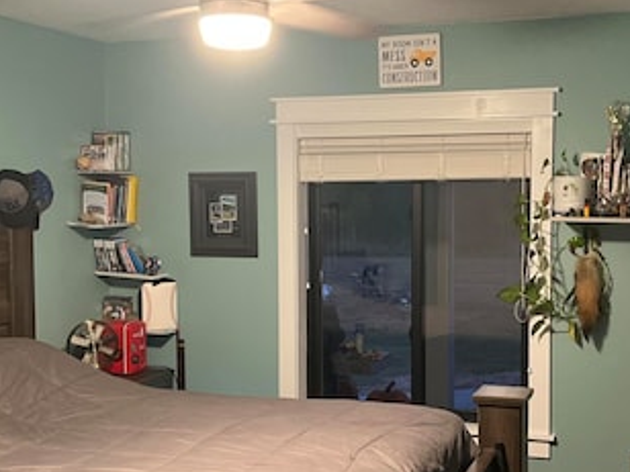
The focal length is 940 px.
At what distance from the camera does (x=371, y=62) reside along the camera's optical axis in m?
4.51

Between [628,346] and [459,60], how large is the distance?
1.52m

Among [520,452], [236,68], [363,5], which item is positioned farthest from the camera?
[236,68]

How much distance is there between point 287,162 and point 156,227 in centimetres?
80

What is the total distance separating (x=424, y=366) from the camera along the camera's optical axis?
469 cm

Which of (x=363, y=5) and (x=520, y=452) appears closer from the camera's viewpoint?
(x=520, y=452)

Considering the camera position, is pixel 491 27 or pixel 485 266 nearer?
pixel 491 27

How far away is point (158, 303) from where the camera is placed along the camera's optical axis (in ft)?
15.5

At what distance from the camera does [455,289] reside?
192 inches

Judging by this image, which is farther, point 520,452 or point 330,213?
point 330,213

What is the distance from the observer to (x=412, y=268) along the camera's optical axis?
15.1 ft

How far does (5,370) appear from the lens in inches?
146

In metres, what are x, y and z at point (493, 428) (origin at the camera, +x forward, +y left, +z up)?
(3.42, -0.66, -0.71)

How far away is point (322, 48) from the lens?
4.58 metres

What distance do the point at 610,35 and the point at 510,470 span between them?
1.98 m

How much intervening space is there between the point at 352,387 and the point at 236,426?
63.8 inches

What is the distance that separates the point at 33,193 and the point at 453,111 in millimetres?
1942

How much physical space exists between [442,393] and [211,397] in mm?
1485

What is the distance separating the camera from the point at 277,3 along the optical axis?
287cm

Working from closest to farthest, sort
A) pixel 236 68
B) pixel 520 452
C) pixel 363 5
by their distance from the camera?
pixel 520 452, pixel 363 5, pixel 236 68

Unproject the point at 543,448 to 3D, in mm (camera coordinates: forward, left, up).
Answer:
(4311, -1062, -990)

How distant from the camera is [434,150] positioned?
443 centimetres

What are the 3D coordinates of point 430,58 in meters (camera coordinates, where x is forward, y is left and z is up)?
(4.38, -0.54, 0.82)
